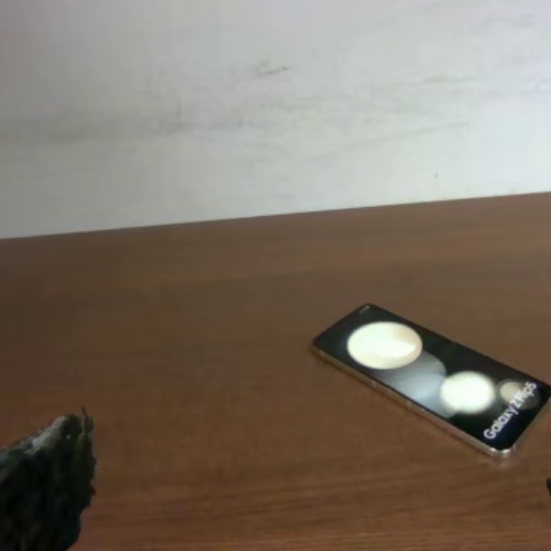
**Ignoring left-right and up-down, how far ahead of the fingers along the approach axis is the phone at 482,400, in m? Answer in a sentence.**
The axial distance from the jaws to the phone at 482,400 is 0.185 metres.

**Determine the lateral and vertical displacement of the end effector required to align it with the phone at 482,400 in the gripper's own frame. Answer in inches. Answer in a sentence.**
To line the gripper up with the phone at 482,400 in its own frame, it should move 3.9 inches to the right and 5.6 inches down.

